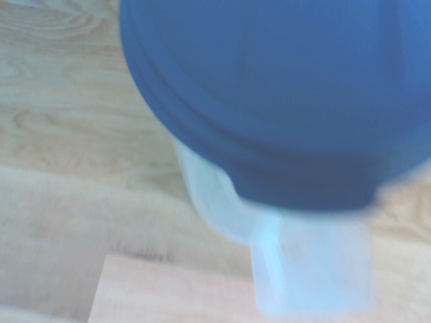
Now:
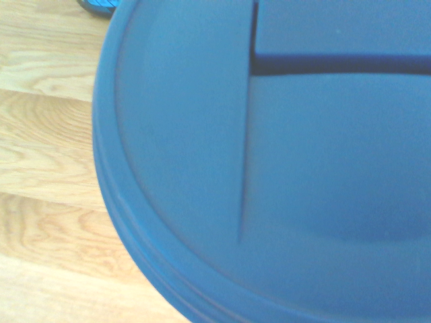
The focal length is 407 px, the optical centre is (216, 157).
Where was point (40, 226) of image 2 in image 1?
out of view
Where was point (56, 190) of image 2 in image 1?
out of view
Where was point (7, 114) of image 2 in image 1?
out of view
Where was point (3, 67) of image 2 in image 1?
out of view
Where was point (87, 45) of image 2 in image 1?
out of view
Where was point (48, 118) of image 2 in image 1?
out of view
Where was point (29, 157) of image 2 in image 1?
out of view
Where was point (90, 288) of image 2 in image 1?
[26, 181]
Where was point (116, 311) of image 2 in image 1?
[52, 200]
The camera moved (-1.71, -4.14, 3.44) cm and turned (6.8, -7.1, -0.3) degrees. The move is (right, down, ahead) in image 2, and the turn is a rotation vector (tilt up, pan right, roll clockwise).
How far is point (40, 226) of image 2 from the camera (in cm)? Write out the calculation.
Match in image 1: out of view, so can't triangulate
Estimated depth ≈ 34.8 cm
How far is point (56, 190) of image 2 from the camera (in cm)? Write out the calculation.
Match in image 1: out of view, so can't triangulate
Estimated depth ≈ 36.1 cm
